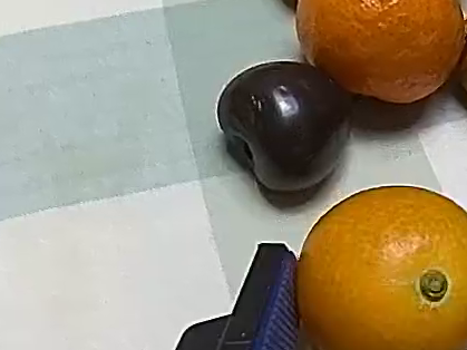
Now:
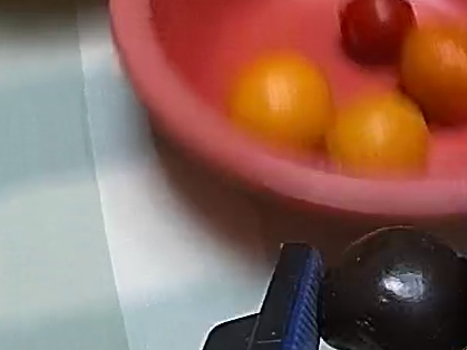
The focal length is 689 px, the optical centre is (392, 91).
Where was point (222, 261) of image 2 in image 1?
out of view
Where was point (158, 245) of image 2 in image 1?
out of view
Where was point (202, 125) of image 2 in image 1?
out of view
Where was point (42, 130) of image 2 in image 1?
out of view
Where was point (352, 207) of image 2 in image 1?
out of view
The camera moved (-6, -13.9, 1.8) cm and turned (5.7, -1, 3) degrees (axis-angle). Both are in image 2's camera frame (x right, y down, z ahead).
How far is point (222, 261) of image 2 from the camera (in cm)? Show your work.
Match in image 1: out of view, so can't triangulate
Estimated depth ≈ 22.3 cm
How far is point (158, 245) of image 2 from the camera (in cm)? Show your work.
Match in image 1: out of view, so can't triangulate
Estimated depth ≈ 22.3 cm
